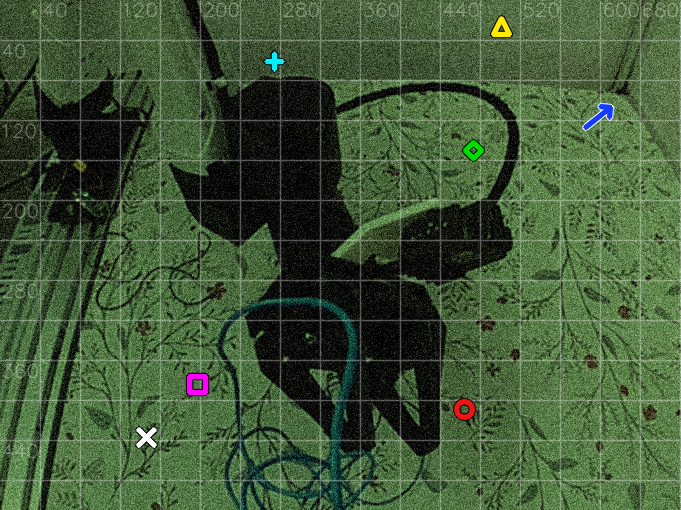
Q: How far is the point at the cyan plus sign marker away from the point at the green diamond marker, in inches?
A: 13.2 inches.
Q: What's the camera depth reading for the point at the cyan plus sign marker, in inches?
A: 28.5 inches.
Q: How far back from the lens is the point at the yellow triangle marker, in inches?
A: 26.6 inches.
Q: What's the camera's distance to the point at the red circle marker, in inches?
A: 15.4 inches.
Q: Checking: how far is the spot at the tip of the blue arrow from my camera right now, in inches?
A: 26.2 inches.
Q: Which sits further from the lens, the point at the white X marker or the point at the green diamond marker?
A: The point at the green diamond marker.
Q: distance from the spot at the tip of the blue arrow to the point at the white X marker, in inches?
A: 28.8 inches.
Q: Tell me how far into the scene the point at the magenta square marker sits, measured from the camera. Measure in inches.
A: 16.0 inches.
